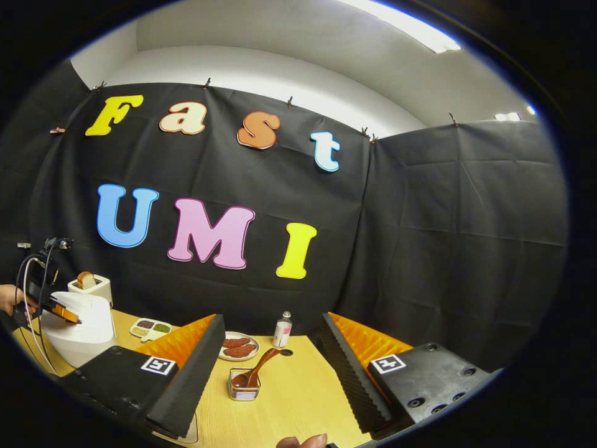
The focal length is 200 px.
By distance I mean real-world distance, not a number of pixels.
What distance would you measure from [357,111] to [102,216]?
1.779 m

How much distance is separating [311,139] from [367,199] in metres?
0.518

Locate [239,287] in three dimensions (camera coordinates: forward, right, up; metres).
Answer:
(0.829, -0.259, -0.327)

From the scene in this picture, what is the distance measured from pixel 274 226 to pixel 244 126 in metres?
0.581

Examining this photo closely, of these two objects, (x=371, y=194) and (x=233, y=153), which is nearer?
(x=233, y=153)

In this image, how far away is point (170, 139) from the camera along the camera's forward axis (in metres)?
0.696

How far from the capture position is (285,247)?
92.2 cm

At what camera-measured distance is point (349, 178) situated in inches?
44.09

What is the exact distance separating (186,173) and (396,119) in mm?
1831

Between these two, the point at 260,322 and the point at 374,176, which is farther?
the point at 374,176

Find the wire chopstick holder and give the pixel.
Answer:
(244, 386)

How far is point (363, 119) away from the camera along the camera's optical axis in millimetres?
1270

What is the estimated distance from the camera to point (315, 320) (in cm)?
98.4

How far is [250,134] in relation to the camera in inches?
34.15

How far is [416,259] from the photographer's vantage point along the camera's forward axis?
0.831 metres

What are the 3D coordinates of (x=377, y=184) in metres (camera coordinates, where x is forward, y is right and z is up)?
(1.143, 0.489, 0.274)

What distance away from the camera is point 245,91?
2.819 ft

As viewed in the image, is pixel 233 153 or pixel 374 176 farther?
pixel 374 176
